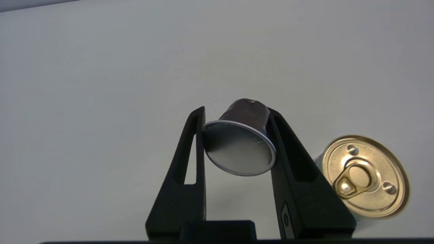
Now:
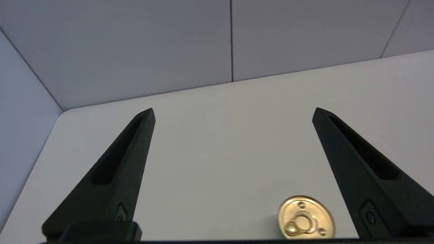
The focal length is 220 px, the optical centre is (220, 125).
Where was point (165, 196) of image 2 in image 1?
[133, 147]
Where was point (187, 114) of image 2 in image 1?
[152, 24]
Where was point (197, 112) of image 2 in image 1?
[169, 22]
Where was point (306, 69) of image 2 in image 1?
out of view
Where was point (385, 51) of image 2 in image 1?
out of view
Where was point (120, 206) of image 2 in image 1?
on the gripper
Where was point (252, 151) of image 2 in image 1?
[257, 75]
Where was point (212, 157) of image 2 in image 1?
[199, 85]
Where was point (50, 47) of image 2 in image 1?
out of view
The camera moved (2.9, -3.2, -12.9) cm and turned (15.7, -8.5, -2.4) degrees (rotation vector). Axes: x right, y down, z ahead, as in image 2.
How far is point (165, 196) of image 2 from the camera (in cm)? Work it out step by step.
In image 1: (133, 147)
Lens distortion: small
With the camera's turn undone = (133, 147) rotated by (-15.7, 8.5, 2.4) degrees = (163, 205)
Disparity in y = 205 - 196 = 9 px, too small to triangulate
Depth ≈ 34.3 cm
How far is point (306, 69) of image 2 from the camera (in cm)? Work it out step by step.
In image 1: out of view, so can't triangulate
Depth ≈ 57.3 cm
